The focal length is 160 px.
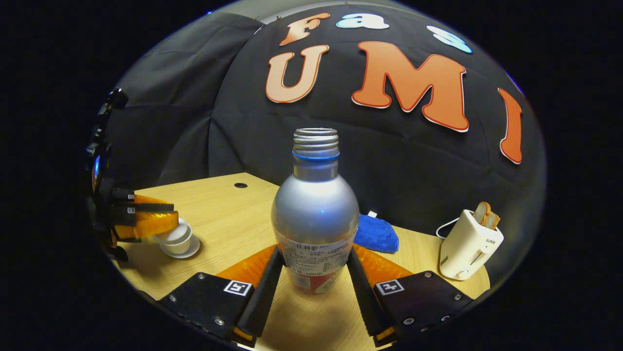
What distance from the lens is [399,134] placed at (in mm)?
378

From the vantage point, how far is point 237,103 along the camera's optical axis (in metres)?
0.630

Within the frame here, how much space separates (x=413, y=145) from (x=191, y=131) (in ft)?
3.260

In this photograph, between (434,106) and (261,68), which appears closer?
(434,106)

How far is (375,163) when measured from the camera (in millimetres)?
442

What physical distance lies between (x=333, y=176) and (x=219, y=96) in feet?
3.061

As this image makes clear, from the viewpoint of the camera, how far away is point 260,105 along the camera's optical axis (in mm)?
586

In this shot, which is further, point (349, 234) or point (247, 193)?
point (247, 193)

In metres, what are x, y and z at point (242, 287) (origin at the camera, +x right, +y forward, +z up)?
(-0.042, 0.064, -0.073)

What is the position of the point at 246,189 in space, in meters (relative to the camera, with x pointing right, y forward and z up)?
(-0.269, 0.583, -0.044)

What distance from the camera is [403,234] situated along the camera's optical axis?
1.375ft

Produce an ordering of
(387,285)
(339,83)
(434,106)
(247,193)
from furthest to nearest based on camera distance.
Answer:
(247,193) → (339,83) → (434,106) → (387,285)

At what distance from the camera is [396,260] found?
0.999ft

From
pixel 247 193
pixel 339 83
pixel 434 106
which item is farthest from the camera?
pixel 247 193

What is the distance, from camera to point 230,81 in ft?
1.955

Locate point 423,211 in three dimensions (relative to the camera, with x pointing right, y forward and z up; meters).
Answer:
(0.354, 0.402, -0.117)

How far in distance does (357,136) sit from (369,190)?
19.3cm

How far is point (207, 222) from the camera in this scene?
1.096 feet

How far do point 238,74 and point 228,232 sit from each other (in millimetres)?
831

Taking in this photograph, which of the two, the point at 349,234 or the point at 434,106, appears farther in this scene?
the point at 434,106

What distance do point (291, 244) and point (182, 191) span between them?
63.1 cm

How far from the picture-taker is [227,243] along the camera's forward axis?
11.11 inches

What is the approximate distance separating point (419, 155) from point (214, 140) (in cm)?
92.2
